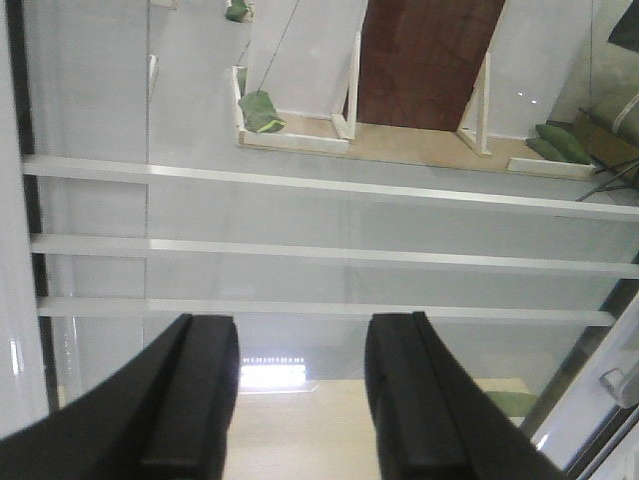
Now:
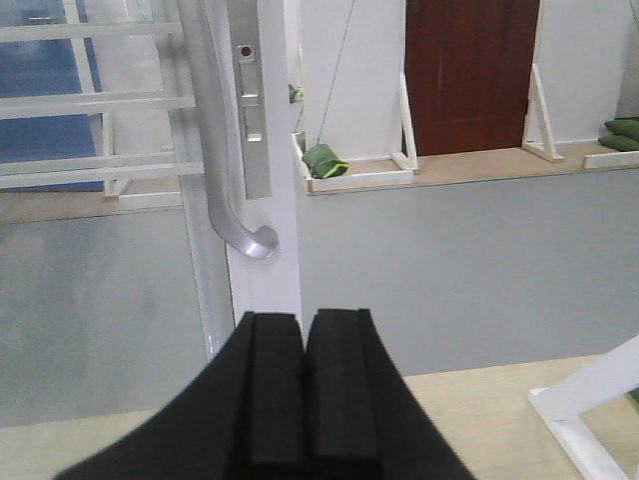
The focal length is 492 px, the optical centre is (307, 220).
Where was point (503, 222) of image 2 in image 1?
[421, 215]
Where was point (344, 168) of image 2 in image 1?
[281, 125]
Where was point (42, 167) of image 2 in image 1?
out of view
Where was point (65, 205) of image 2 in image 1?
out of view
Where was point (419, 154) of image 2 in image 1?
[359, 120]
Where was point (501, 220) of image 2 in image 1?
[420, 213]
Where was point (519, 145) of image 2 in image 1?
[454, 130]
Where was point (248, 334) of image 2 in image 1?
on the gripper
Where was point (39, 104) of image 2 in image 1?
out of view
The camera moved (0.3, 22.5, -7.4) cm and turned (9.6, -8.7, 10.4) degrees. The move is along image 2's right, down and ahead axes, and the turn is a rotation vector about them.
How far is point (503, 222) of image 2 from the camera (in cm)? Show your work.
Same point in image 1: (421, 215)
Lens distortion: small
Corrected for the turn = (421, 215) rotated by (-9.6, 8.7, -10.4) degrees = (509, 271)
Parallax in y = 271 - 222 = 49 px
Pixels from centre = 271 - 220 = 51 px
Depth = (focal length * move down - pixels from centre * move ahead) / parallax = (492 * 22.5 - 51 * (-7.4)) / 49 = (11070 - (-377.4)) / 49 = 11447.4 / 49 = 233.6 cm
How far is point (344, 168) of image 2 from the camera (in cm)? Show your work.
Same point in image 1: (281, 125)
Lens distortion: small
Corrected for the turn = (281, 125) rotated by (-9.6, 8.7, -10.4) degrees = (346, 208)
Parallax in y = 208 - 168 = 40 px
Pixels from centre = 208 - 220 = -12 px
Depth = (focal length * move down - pixels from centre * move ahead) / parallax = (492 * 22.5 - (-12) * (-7.4)) / 40 = (11070 - 88.8) / 40 = 10981.2 / 40 = 274.5 cm
